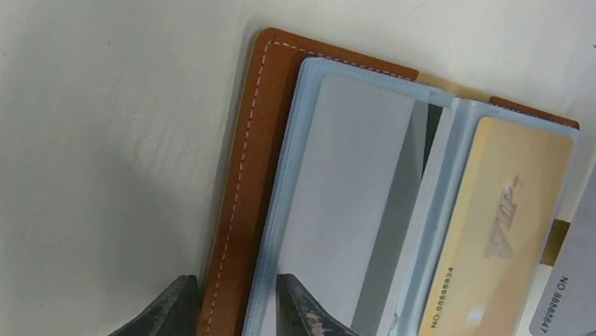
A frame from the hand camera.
### If the gold card at (520, 155) were pushed to the left in the image, would it end up nearer the photo's centre?
Yes

### If the hand sits mid-frame, which side of it, right or left, has less room to spare because of the gold card at (520, 155)?
Right

